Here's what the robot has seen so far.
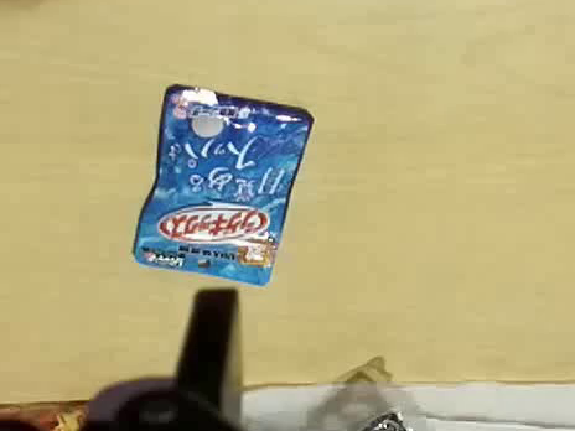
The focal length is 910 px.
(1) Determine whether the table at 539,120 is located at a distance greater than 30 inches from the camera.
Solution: no
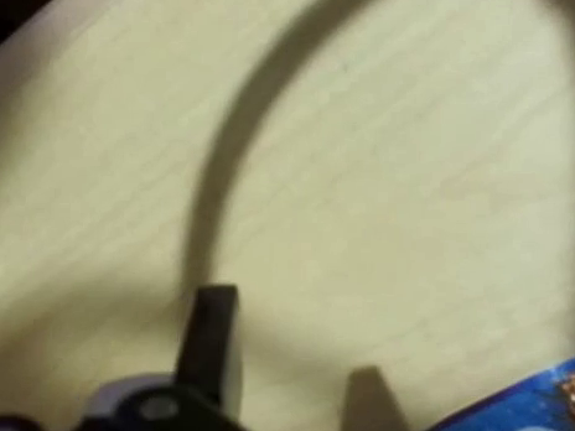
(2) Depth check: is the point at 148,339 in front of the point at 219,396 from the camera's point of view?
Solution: no
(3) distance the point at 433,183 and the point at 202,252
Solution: approximately 2.6 inches
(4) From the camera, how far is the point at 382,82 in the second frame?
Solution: approximately 8.7 inches
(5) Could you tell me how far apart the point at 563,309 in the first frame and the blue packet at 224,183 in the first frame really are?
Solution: approximately 10.4 inches
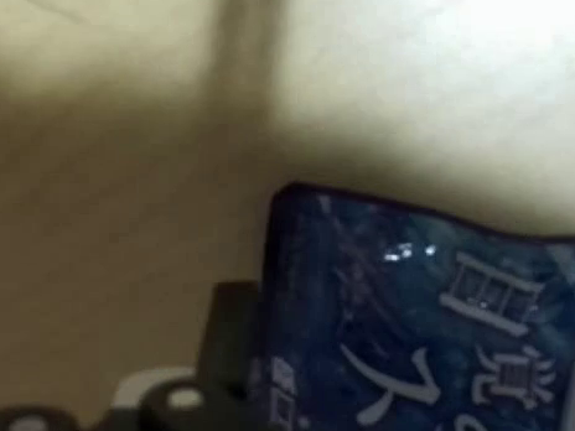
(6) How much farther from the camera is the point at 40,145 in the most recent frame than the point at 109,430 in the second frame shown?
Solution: 3.6 inches
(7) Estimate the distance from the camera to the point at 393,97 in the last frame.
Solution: approximately 7.3 inches
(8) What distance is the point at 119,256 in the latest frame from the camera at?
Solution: approximately 7.9 inches
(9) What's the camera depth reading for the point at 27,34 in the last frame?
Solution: approximately 8.0 inches
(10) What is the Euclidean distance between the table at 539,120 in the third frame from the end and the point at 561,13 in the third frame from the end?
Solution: approximately 2.7 inches
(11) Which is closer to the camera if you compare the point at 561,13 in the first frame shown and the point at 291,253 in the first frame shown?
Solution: the point at 561,13 in the first frame shown
